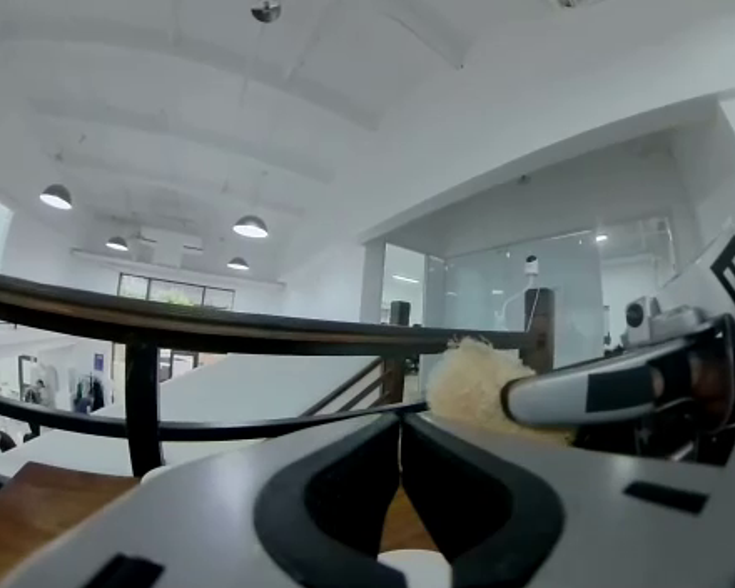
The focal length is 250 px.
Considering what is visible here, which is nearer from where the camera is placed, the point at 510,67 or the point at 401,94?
the point at 510,67

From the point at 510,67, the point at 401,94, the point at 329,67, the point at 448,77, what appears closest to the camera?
the point at 510,67

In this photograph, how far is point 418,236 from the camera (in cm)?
408.9

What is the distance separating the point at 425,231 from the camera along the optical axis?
4.017 metres

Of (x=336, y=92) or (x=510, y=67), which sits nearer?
(x=510, y=67)

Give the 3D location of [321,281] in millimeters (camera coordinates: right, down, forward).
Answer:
(-830, -225, 4533)

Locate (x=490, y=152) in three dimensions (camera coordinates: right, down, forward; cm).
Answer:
(90.9, -107.8, 161.4)

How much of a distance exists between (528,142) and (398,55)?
180.6cm

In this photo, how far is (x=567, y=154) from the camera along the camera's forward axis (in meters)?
1.229

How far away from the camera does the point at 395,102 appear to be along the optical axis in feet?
8.891

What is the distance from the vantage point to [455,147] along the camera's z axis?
76.09 inches

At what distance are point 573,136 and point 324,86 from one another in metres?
2.783

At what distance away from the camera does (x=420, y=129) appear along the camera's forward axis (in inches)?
92.97

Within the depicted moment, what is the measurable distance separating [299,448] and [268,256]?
19.220 feet

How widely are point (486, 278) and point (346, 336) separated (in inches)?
146.45

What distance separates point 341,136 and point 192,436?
384.2cm

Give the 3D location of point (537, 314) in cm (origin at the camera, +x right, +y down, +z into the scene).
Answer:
(98.2, 12.6, 127.2)

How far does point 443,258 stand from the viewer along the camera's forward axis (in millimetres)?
4534

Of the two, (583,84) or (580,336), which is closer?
(583,84)

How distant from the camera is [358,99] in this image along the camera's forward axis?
2.718 m

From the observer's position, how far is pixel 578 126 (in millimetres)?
1029

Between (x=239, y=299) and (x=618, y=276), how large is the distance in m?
6.839

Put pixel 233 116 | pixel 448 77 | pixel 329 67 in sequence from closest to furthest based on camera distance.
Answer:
pixel 448 77 → pixel 329 67 → pixel 233 116
